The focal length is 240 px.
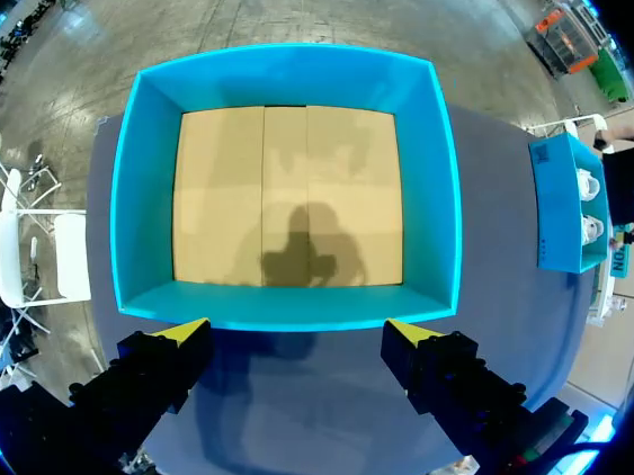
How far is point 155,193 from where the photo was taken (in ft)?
0.889

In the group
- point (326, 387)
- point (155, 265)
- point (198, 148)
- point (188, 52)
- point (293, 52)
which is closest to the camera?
point (293, 52)

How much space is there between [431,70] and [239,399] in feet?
1.898

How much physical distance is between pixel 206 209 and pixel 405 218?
0.298 metres

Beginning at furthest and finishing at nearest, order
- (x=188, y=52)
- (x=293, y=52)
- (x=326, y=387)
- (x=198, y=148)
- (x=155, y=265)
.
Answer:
(x=188, y=52), (x=326, y=387), (x=198, y=148), (x=155, y=265), (x=293, y=52)

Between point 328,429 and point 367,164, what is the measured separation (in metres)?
0.487

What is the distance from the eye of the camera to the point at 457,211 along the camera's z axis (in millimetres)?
216

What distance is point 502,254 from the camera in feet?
1.236

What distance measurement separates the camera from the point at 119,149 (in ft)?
0.610

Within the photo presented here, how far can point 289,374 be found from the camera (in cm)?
34.6

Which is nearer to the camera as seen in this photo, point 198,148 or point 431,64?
point 431,64

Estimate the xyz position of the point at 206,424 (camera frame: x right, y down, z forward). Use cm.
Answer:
(-21.5, 38.8, 33.4)

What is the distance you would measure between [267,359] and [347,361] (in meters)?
0.130

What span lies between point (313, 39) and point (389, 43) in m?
0.486

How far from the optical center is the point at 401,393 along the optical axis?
0.365 m

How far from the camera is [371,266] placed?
345mm

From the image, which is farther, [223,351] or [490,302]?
[490,302]

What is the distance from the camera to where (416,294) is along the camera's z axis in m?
0.287

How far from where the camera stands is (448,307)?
0.728ft

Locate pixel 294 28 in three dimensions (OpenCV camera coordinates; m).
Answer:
(-0.107, -1.279, 1.035)

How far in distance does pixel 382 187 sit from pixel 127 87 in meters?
1.683

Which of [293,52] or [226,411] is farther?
[226,411]

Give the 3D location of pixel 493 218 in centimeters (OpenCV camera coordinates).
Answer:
(34.9, -3.4, 37.3)
